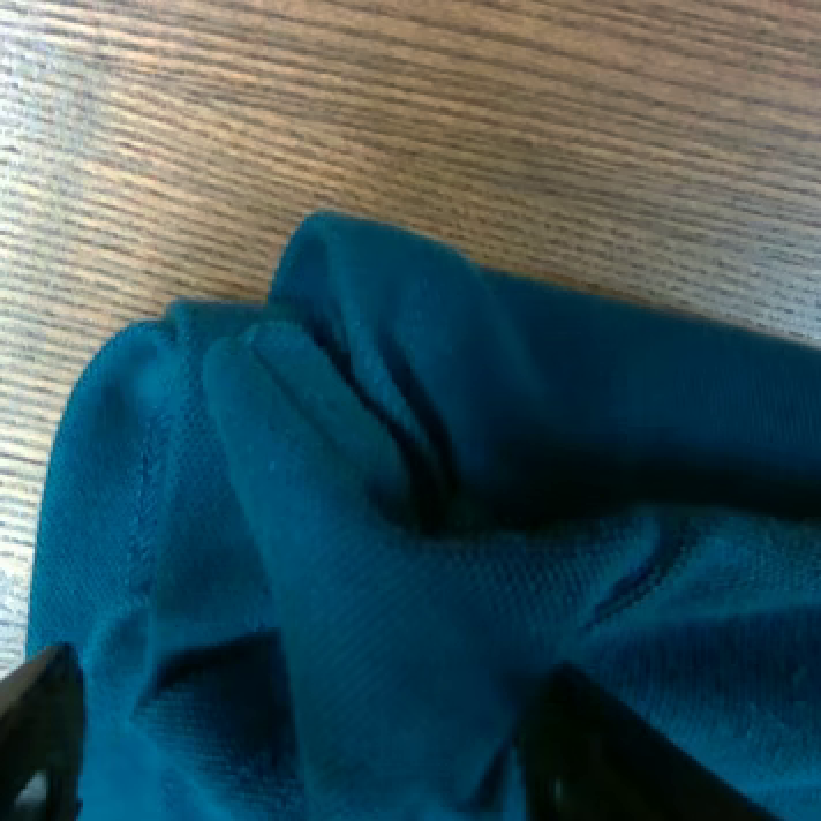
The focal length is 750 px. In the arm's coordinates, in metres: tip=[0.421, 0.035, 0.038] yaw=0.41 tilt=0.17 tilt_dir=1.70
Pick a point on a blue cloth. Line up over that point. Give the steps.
Blue cloth: at (434, 476)
Going straight down, the gripper lands at: (294, 630)
Gap right in the picture ~ 0.023 m
Gap up in the picture ~ 0.015 m
Picture right, in the arm's axes = (cos(yaw), sin(yaw)) = (cos(0.41), sin(0.41)) = (0.917, 0.399)
Picture up, in the arm's axes = (-sin(yaw), cos(yaw)) = (-0.399, 0.917)
Move = gap right * picture right + gap up * picture up = 0.023 * (0.917, 0.399) + 0.015 * (-0.399, 0.917) = (0.015, 0.023) m
New position = tip + move = (0.421, 0.035) + (0.015, 0.023) = (0.436, 0.058) m
Distance to move = sqrt(0.015**2 + 0.023**2) = 0.027 m
Lined up to begin with (within 0.02 m)? 0.027 >= 0.02, so no
